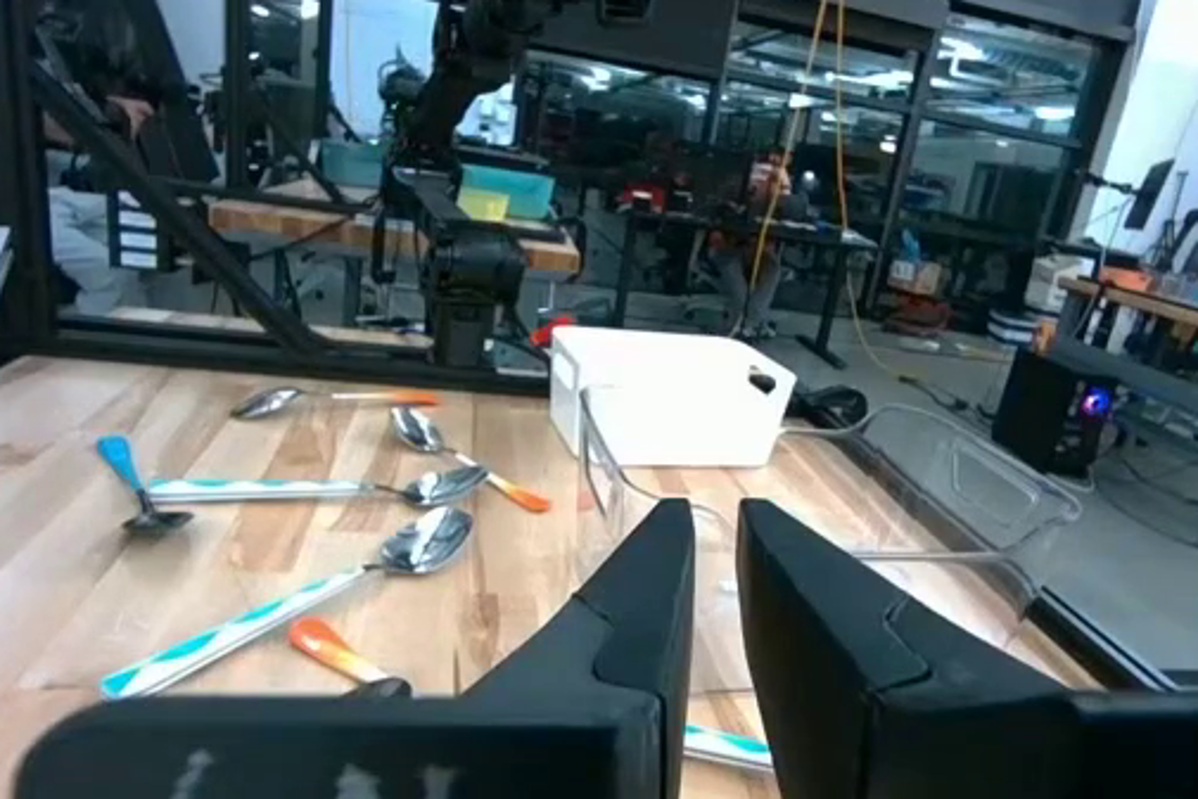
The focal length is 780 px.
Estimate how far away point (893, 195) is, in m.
3.950
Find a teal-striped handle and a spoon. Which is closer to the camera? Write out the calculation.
Teal-striped handle: at (212, 646), depth ≈ 32.0 cm
Spoon: at (421, 546), depth ≈ 41.6 cm
Compare the depths: 32.0 < 41.6
Answer: teal-striped handle
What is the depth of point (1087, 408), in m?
3.353
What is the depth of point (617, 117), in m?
3.400
